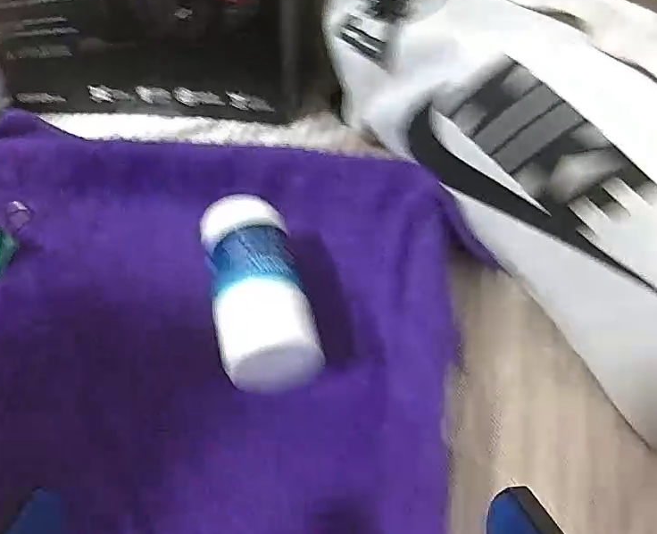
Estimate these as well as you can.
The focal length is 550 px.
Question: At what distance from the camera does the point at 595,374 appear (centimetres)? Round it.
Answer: 22 cm

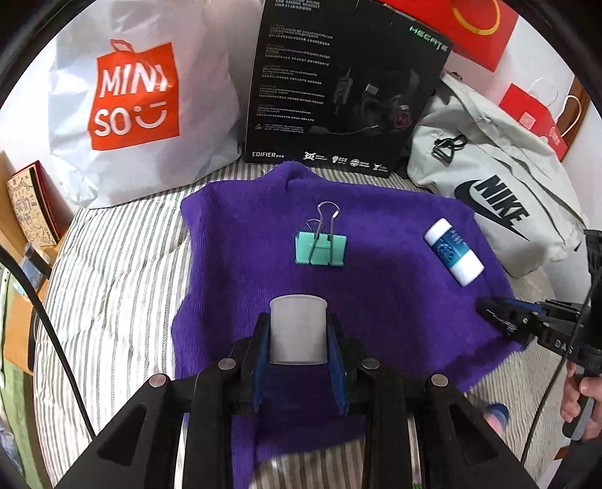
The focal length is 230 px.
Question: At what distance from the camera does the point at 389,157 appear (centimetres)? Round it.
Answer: 28 cm

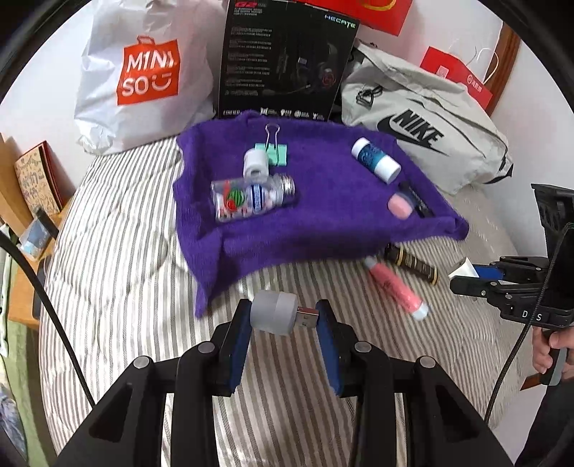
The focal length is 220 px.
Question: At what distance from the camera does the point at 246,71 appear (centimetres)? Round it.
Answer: 26 cm

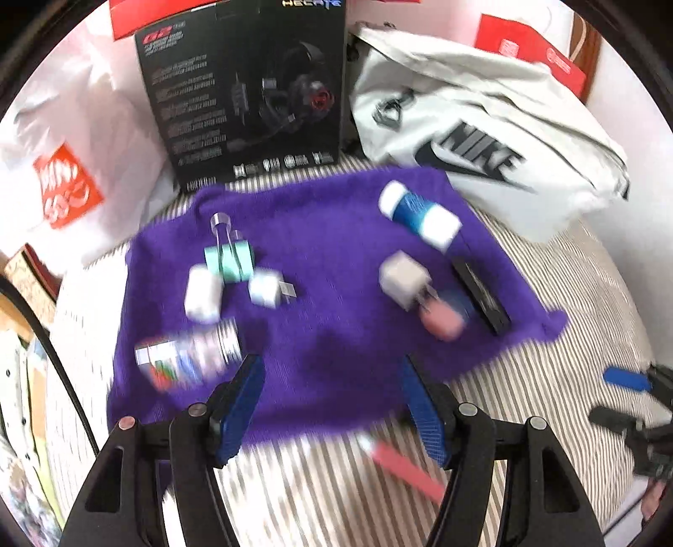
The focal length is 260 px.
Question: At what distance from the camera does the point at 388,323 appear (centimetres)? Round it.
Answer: 20 cm

